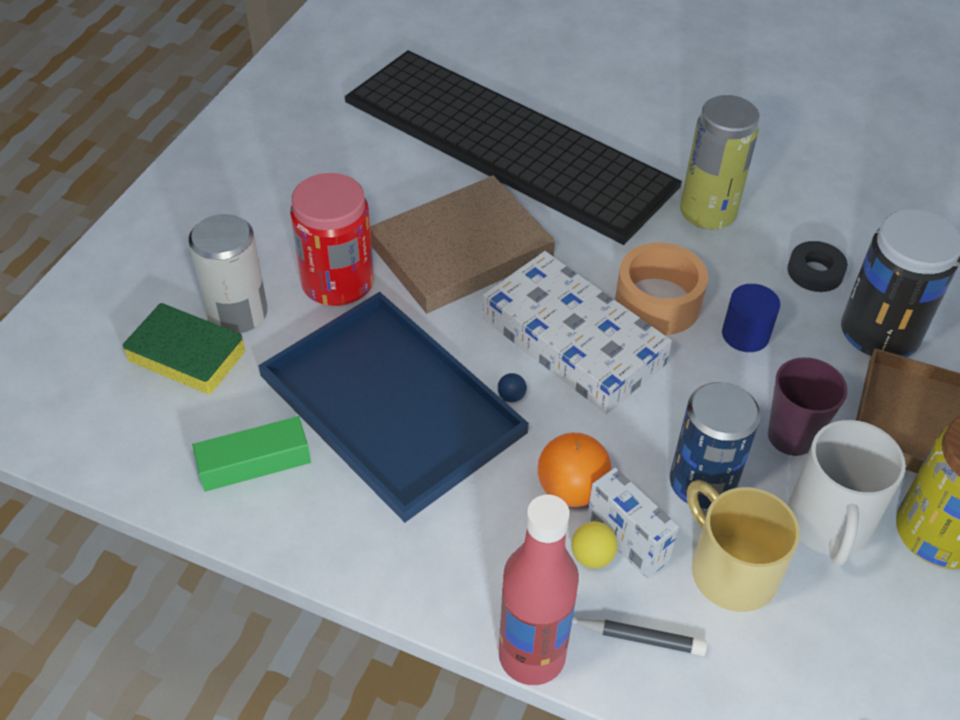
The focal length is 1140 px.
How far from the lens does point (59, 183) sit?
2.50 m

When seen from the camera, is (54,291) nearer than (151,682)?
Yes

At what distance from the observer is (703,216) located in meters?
1.33

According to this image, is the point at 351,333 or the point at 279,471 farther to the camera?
the point at 351,333

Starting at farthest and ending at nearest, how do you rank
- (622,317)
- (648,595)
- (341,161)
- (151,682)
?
(151,682) → (341,161) → (622,317) → (648,595)

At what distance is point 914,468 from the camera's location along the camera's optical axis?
3.704ft

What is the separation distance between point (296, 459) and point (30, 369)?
1.045ft

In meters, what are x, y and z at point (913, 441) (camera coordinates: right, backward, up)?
(0.440, -1.154, -0.083)

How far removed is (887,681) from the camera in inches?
39.02

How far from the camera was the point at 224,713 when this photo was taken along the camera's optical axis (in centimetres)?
173.8

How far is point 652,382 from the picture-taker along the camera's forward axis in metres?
1.20

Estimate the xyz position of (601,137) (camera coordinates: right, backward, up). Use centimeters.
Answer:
(15.6, -145.9, 28.5)

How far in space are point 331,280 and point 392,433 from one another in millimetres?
191

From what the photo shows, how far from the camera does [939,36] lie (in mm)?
1615

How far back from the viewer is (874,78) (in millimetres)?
1549

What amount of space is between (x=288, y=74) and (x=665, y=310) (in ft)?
2.13

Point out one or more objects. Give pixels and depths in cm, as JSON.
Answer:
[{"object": "box", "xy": [459, 243], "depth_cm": 129.1}, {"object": "bottle", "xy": [538, 597], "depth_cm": 87.1}]

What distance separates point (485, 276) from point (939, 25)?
84.0 centimetres
